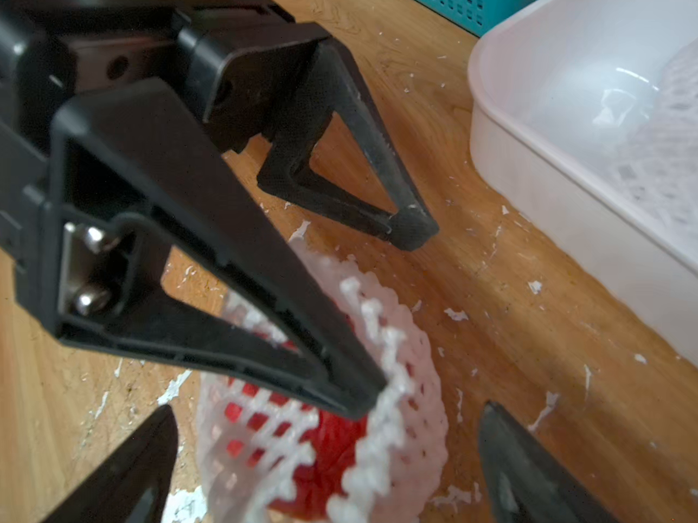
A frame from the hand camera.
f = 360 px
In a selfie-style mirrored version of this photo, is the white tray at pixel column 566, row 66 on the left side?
yes
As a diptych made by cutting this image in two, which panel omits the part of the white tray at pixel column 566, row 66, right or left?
left
